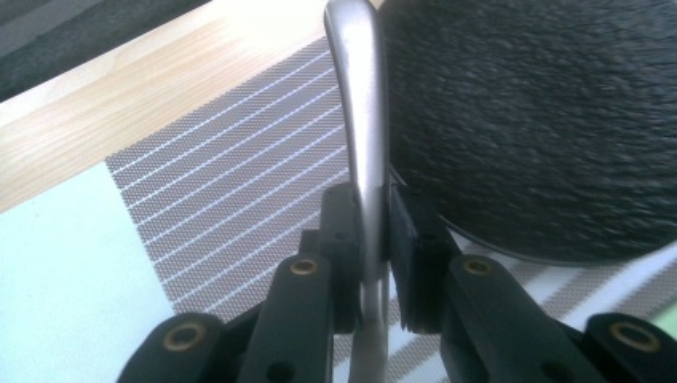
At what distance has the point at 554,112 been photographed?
20.3 cm

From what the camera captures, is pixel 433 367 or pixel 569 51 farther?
pixel 569 51

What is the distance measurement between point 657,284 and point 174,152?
0.281 m

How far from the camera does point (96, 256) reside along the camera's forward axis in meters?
0.195

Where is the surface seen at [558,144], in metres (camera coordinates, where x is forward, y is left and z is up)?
(0.197, -0.125, 0.027)

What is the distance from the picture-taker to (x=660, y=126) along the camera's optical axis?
0.196 metres

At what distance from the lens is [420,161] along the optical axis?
0.186m

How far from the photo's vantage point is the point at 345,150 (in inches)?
8.23

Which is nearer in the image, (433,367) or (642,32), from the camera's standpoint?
(433,367)

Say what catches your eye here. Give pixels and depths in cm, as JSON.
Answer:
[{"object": "silver utensil handle", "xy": [363, 120], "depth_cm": 9.7}, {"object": "dark plate", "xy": [545, 120], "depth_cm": 20.2}, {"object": "wooden strip", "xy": [120, 104], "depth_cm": 24.5}]

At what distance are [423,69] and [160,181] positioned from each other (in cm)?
17.2

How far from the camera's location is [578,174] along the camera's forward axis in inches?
7.52

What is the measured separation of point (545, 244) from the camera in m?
0.169

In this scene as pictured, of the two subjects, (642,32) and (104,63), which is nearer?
(642,32)

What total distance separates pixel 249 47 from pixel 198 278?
6.62 inches

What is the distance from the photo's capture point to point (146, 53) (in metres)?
0.259

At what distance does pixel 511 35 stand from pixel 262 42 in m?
0.170

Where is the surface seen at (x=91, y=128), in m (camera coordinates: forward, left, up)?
(0.240, 0.173, 0.044)
